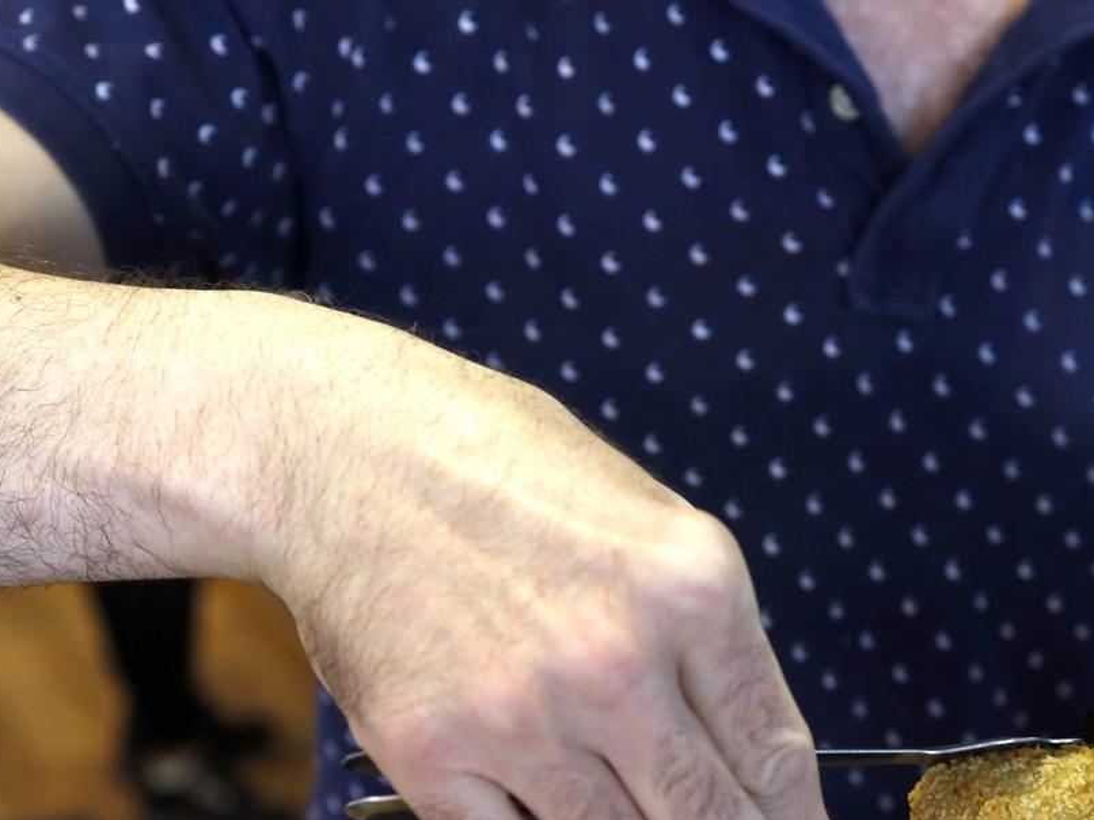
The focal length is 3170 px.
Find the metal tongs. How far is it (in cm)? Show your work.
Pixel: (824, 758)
Edge pixels: (352, 801), (1085, 741)
Size in pixels = √((1085 − 352)² + (801 − 741)²) = 735 px
Physical size ≈ 17.1 cm
Depth = focal length × physical size ÷ size in pixels = 3170 × 17.1 ÷ 735 = 73.8 cm
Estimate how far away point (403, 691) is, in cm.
68.9
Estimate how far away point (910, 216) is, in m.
0.94
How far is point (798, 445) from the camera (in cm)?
95.8
